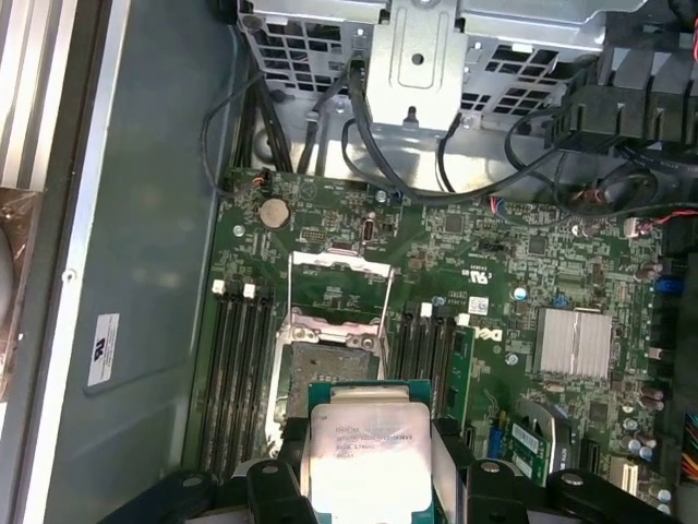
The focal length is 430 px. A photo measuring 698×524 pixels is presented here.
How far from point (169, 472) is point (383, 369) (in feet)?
0.51

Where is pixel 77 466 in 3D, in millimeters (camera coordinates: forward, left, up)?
(180, 113, -84)

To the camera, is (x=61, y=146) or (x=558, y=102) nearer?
(x=61, y=146)

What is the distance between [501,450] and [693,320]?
0.14 m

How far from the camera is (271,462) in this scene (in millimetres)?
112

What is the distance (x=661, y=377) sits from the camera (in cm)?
28.2

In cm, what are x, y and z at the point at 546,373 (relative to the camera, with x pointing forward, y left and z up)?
(28.8, -13.4, -7.1)

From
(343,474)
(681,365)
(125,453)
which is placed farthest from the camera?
(681,365)

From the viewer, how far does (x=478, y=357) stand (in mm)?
290

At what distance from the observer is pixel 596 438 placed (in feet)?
0.93

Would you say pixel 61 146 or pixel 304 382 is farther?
pixel 304 382

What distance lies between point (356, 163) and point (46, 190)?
20.5cm

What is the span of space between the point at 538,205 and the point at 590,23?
11.2 cm

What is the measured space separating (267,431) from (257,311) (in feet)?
0.26

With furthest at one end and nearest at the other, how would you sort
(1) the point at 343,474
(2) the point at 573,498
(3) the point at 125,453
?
(3) the point at 125,453 → (1) the point at 343,474 → (2) the point at 573,498

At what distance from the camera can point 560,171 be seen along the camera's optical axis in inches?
11.32

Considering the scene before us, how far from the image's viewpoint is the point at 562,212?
295mm

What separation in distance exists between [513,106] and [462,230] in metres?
0.09

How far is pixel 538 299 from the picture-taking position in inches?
11.48

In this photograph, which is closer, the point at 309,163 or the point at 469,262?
the point at 469,262

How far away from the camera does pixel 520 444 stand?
0.805 feet

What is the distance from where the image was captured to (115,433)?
0.671 feet

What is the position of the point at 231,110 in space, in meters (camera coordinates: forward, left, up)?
(0.304, 0.081, 0.110)
